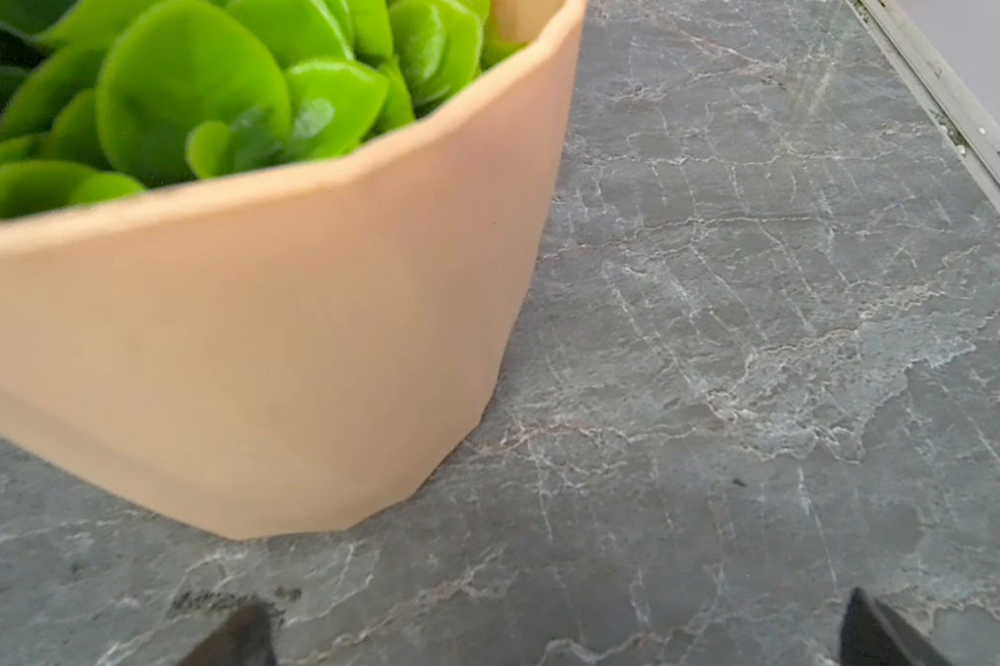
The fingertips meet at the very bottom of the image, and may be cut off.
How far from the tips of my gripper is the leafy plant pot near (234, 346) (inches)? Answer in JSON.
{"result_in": 2.4}
